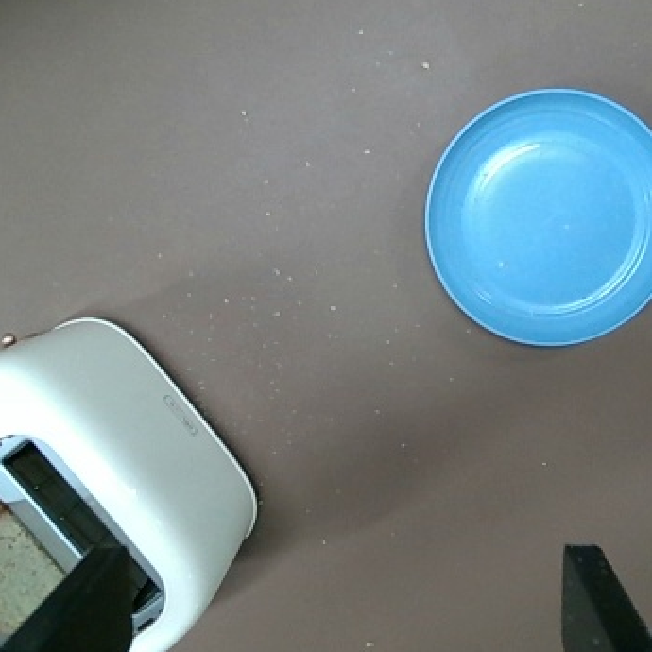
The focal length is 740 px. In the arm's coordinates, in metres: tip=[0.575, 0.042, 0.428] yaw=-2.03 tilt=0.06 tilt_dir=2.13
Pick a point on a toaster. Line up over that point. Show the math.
Toaster: pixel (68, 428)
Going straight down, the gripper lands at: (399, 287)
Gap right in the picture ~ -0.202 m
Gap up in the picture ~ -0.062 m
Picture right, in the arm's axes = (cos(yaw), sin(yaw)) = (cos(-2.03), sin(-2.03)) = (-0.443, -0.896)
Picture up, in the arm's axes = (-sin(yaw), cos(yaw)) = (0.896, -0.443)
Move = gap right * picture right + gap up * picture up = -0.202 * (-0.443, -0.896) + (-0.062) * (0.896, -0.443) = (0.034, 0.208) m
Goal = tip + move = (0.575, 0.042) + (0.034, 0.208) = (0.609, 0.250) m
Length of the move = sqrt(0.034**2 + 0.208**2) = 0.211 m
Lined up before the move (within 0.02 m)? 0.211 >= 0.02, so no
